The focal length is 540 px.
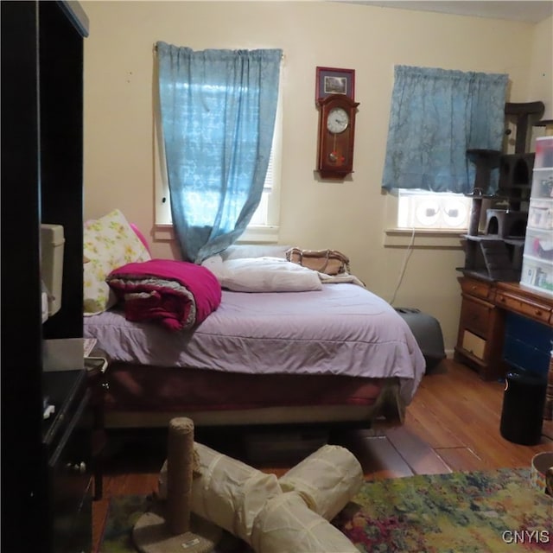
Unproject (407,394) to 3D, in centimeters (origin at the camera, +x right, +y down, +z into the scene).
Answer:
(59, 53, 241)

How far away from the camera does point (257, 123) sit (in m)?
3.37

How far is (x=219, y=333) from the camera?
7.59ft

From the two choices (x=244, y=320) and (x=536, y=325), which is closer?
(x=244, y=320)

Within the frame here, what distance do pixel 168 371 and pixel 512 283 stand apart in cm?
228

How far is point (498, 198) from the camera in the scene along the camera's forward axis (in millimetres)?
3592

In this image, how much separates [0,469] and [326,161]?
2904 millimetres

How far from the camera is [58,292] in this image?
1.40m

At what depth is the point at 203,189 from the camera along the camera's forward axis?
339 cm

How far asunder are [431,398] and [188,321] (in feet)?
5.85

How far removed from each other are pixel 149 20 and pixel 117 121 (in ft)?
2.12

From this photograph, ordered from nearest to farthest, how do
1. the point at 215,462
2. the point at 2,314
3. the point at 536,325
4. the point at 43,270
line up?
the point at 2,314 → the point at 43,270 → the point at 215,462 → the point at 536,325

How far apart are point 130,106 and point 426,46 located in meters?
2.01

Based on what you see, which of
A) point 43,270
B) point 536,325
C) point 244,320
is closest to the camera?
point 43,270

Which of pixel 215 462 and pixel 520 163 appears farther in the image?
pixel 520 163

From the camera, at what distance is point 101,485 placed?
2.13 meters

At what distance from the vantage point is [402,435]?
9.16ft

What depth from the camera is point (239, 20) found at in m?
3.38

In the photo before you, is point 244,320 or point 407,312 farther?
point 407,312

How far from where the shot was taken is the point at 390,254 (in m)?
3.84

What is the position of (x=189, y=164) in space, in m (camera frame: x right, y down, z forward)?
(-0.54, -0.70, 3.35)

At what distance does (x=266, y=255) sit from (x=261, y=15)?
1.51 meters

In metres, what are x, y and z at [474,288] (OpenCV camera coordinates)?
(1.38, 0.08, 3.73)
